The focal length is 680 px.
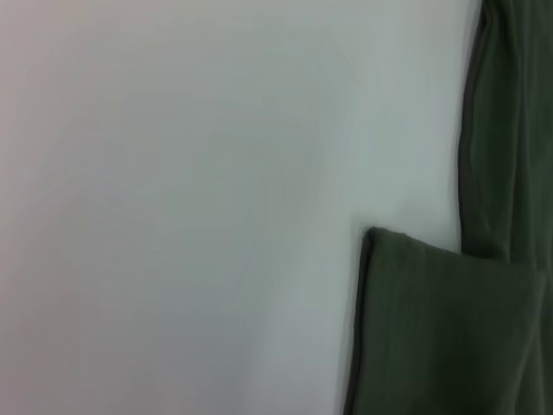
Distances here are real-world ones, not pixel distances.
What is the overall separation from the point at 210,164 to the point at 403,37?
117 millimetres

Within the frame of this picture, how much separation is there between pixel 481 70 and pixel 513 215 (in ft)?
0.211

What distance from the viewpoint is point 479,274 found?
24.7 centimetres

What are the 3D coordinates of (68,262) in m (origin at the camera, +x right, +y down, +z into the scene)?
(-0.040, 0.011, 0.131)

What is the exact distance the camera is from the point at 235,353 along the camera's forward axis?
16.3 cm

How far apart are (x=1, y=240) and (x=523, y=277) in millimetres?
195

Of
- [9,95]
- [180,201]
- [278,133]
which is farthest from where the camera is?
[278,133]

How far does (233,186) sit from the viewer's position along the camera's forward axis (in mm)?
170

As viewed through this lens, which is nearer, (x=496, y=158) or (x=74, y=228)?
(x=74, y=228)

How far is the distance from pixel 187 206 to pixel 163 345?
0.032 meters

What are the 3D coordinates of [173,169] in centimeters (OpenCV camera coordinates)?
(-2.3, -0.9, 15.5)

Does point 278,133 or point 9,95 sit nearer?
point 9,95

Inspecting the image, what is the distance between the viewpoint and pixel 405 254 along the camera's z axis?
0.227 metres

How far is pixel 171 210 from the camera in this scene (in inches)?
6.02

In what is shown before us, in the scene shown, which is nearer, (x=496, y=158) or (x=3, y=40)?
(x=3, y=40)

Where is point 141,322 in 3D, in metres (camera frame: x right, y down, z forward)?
(-0.028, 0.024, 0.143)

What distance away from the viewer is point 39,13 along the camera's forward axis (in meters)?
0.134

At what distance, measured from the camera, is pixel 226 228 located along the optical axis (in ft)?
0.544

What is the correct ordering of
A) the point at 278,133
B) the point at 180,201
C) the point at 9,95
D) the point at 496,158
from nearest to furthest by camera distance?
the point at 9,95, the point at 180,201, the point at 278,133, the point at 496,158

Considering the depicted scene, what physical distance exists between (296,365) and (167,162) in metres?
0.065

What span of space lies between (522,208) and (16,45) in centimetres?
23.3

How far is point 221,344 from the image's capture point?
16.0 centimetres

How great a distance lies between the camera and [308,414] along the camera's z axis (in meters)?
0.181
